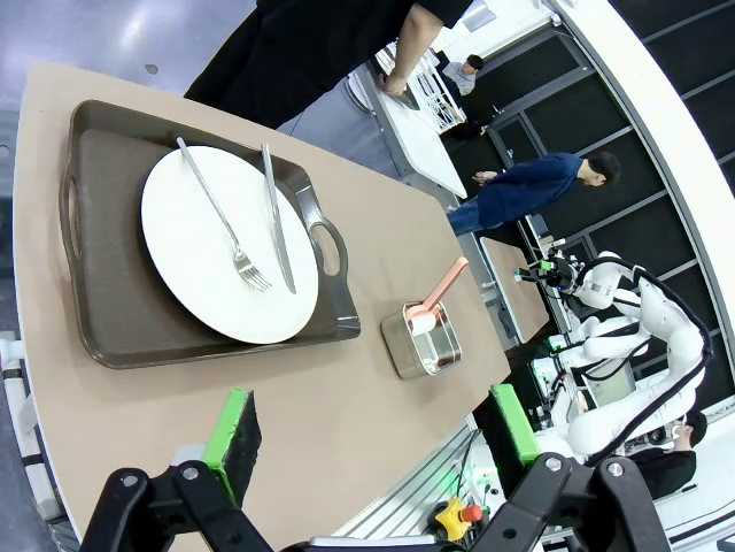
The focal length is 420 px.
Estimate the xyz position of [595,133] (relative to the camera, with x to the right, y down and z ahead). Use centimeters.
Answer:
(244.1, -158.4, 378.7)

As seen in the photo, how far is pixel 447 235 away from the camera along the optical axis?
122.4 centimetres

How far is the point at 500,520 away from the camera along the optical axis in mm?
78

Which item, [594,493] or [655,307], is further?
[655,307]

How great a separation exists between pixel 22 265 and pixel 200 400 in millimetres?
206

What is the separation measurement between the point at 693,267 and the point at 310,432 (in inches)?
175.05

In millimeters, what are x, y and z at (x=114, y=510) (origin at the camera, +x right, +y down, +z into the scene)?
(-59, 53, 75)

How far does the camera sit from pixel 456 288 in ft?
3.570

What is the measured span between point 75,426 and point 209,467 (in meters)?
0.249

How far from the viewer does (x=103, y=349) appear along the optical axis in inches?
11.85

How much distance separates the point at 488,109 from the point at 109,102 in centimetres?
470.5

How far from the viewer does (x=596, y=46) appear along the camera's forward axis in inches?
137.02

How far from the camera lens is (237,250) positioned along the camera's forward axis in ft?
1.518

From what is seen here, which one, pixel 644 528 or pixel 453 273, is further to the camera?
pixel 453 273

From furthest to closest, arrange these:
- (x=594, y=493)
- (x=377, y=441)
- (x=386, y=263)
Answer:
(x=386, y=263) > (x=377, y=441) > (x=594, y=493)

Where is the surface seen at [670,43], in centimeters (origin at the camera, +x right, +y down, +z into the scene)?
(318.5, -251.1, 299.0)

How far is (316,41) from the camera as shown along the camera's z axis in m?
0.887

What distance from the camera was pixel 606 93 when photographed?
11.925 ft

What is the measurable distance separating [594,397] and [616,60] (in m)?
3.392

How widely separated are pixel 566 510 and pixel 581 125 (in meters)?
4.725

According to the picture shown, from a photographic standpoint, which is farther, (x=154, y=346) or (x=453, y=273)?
(x=453, y=273)

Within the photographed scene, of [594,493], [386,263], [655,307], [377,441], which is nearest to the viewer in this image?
[594,493]

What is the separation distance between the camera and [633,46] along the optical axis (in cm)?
324.5
